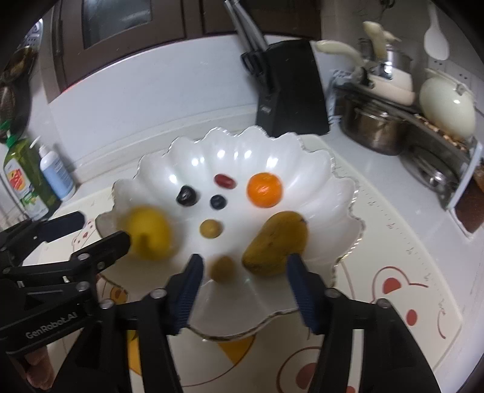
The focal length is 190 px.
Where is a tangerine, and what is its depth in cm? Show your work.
Location: (265, 190)
Edges: (246, 190), (283, 190)
Span in the image = 283 − 246 = 37 px
Actual span ≈ 4.5 cm
Distance = focal length × actual span ÷ span in the image = 190 × 4.5 ÷ 37 = 23.1 cm
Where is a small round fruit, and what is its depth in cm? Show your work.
Location: (223, 267)
Edges: (210, 269), (235, 269)
Span in the image = 235 − 210 = 25 px
Actual span ≈ 2.6 cm
Distance = focal length × actual span ÷ span in the image = 190 × 2.6 ÷ 25 = 19.8 cm
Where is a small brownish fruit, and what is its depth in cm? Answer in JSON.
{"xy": [210, 228], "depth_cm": 20.0}
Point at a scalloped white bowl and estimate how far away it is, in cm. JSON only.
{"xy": [305, 157], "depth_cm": 23.5}
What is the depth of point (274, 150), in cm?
26.2
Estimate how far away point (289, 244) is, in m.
0.16
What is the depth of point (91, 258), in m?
0.08
